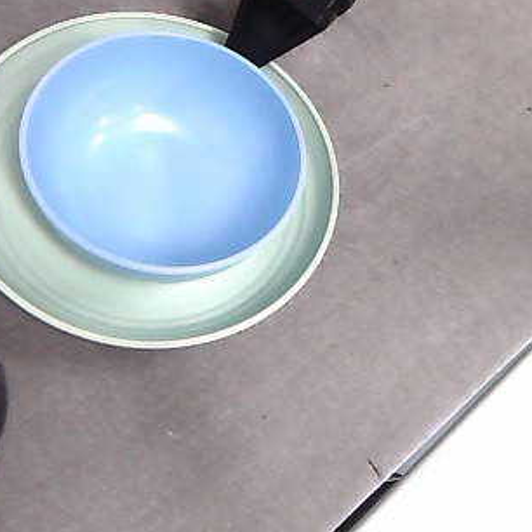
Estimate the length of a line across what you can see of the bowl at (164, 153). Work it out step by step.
True size ~ 14.1 cm
Edge pixels: (21, 155), (303, 155)
Size in the image = 303 - 21 = 282 px
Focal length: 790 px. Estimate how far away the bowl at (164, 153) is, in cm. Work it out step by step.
Depth = focal length * true size / size in the image = 790 * 14.1 / 282 = 39.5 cm
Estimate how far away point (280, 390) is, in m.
0.398
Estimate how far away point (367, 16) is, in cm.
53.6
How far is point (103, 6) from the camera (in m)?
0.486
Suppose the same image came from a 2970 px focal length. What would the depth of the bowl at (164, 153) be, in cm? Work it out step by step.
Depth = focal length * true size / size in the image = 2970 * 14.1 / 282 = 148.5 cm
